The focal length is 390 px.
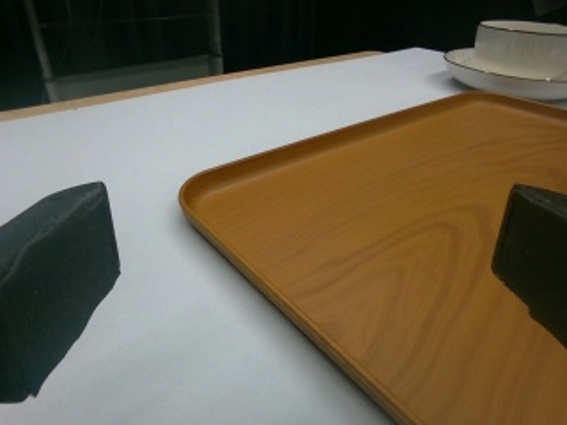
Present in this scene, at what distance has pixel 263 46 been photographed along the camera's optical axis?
169.0 cm

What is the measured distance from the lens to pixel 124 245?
0.205 m

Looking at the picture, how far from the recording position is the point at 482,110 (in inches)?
15.91

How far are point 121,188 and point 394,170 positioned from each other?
0.192 metres

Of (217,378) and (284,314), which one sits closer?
(217,378)

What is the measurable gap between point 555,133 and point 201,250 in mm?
340

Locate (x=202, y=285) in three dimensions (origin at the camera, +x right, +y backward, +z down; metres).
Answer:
(-0.038, -0.181, 0.035)

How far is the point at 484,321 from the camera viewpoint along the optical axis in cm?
16.4

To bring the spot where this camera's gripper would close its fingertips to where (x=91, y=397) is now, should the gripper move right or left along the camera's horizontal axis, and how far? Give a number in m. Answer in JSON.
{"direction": "left", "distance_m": 0.071}

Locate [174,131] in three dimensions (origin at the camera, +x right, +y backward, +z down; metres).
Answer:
(-0.097, -0.343, -0.072)

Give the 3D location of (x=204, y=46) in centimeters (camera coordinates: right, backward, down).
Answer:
(-34.5, -167.5, -72.5)

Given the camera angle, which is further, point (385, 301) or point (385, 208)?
point (385, 208)

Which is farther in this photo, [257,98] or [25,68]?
[25,68]

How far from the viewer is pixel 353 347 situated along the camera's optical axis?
152 millimetres

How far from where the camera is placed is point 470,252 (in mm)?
204

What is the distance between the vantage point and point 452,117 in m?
0.382

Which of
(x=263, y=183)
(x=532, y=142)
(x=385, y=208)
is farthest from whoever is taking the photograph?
(x=532, y=142)

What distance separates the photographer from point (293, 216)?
9.03 inches

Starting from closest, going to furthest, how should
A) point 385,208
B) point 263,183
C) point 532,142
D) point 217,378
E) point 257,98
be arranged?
point 217,378 < point 385,208 < point 263,183 < point 532,142 < point 257,98

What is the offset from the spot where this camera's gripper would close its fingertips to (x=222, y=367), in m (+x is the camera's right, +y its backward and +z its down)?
(-0.027, -0.037, 0.063)

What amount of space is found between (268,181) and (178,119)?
15.4 cm

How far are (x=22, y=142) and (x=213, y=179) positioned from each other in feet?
0.609

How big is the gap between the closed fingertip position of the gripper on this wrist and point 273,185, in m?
0.153

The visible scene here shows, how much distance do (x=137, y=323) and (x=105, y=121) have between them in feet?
0.858

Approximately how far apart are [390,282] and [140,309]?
115 mm

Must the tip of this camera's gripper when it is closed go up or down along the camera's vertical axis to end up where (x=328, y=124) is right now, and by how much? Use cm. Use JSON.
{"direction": "up", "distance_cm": 7.9}

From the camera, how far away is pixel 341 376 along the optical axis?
14.3cm
